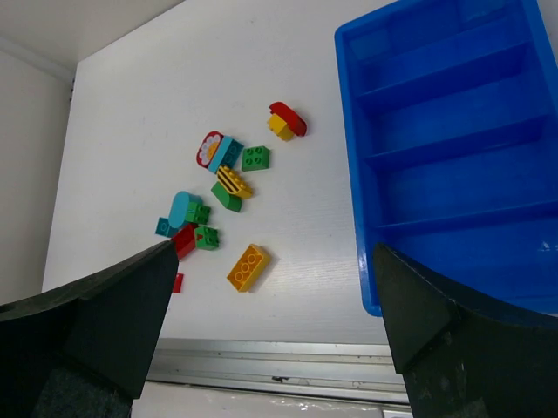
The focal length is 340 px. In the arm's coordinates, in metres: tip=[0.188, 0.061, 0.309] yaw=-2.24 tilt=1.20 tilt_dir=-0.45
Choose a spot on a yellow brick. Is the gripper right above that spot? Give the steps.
Yellow brick: pixel (248, 267)
Going straight down, the gripper lands at: (409, 282)
Gap right in the image ≈ -0.211 m
Gap up in the image ≈ 0.025 m
Image right, in the arm's axes = (cos(yaw), sin(yaw)) = (cos(-2.24), sin(-2.24)) = (-0.620, -0.784)
Image up, in the arm's axes = (-sin(yaw), cos(yaw)) = (0.784, -0.620)
Move = gap right × image right + gap up × image up = -0.211 × (-0.620, -0.784) + 0.025 × (0.784, -0.620) = (0.150, 0.150) m
New position = tip + move = (0.188, 0.061) + (0.150, 0.150) = (0.338, 0.211) m
Length of the move = √(0.150² + 0.150²) = 0.212 m
Lined up (within 0.02 m)? 0.212 ≥ 0.02, so no
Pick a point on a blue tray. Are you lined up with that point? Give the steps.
Blue tray: pixel (448, 82)
Going straight down, the gripper lands at: (409, 282)
Gap right in the image ≈ 0.070 m
Gap up in the image ≈ 0.222 m
Image right, in the arm's axes = (cos(yaw), sin(yaw)) = (cos(-2.24), sin(-2.24)) = (-0.620, -0.784)
Image up, in the arm's axes = (-sin(yaw), cos(yaw)) = (0.784, -0.620)
Move = gap right × image right + gap up × image up = 0.070 × (-0.620, -0.784) + 0.222 × (0.784, -0.620) = (0.131, -0.193) m
New position = tip + move = (0.188, 0.061) + (0.131, -0.193) = (0.319, -0.132) m
Length of the move = √(0.131² + (-0.193)²) = 0.233 m
Lined up (within 0.02 m)? 0.233 ≥ 0.02, so no
